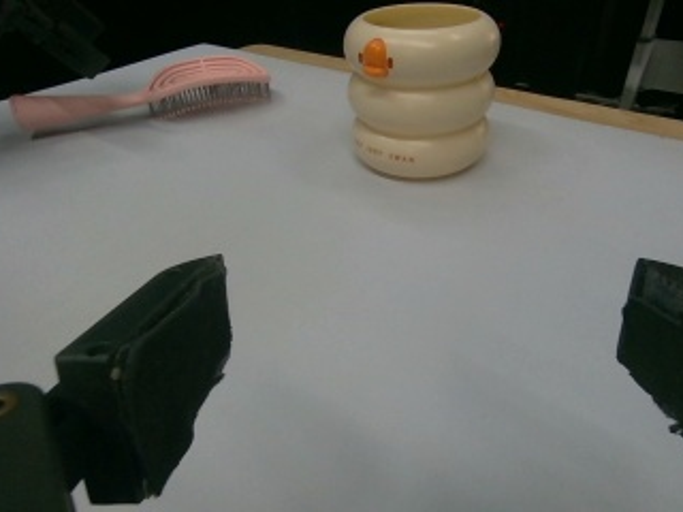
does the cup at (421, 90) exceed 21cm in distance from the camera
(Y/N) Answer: Y.
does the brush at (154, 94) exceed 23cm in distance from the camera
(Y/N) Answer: Y.
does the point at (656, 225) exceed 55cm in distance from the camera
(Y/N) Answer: N.
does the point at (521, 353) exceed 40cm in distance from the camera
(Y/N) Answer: N.
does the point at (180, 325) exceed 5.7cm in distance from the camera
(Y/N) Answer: Y.
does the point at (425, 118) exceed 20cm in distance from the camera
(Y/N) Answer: Y.
